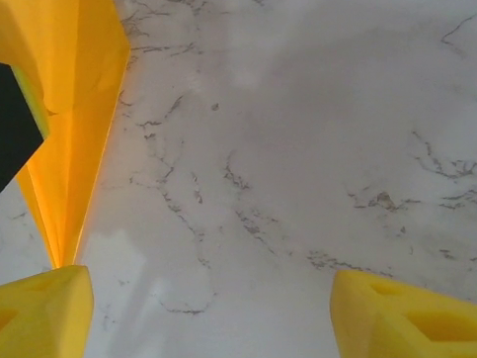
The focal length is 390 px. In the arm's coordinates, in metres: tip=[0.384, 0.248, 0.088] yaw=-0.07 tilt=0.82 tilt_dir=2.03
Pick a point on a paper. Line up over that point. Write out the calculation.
Paper: pixel (53, 21)
Going straight down, the gripper lands at: (300, 270)
Error right in the image ≈ -0.133 m
Error up in the image ≈ 0.136 m
Image right, in the arm's axes = (cos(yaw), sin(yaw)) = (cos(-0.07), sin(-0.07)) = (0.998, -0.070)
Image up, in the arm's axes = (-sin(yaw), cos(yaw)) = (0.070, 0.998)
Move = error right × image right + error up × image up = -0.133 × (0.998, -0.070) + 0.136 × (0.070, 0.998) = (-0.123, 0.145) m
Target = tip + move = (0.384, 0.248) + (-0.123, 0.145) = (0.261, 0.393) m
Length of the move = √((-0.123)² + 0.145²) = 0.190 m
Lined up to begin with (within 0.02 m)? 0.190 ≥ 0.02, so no
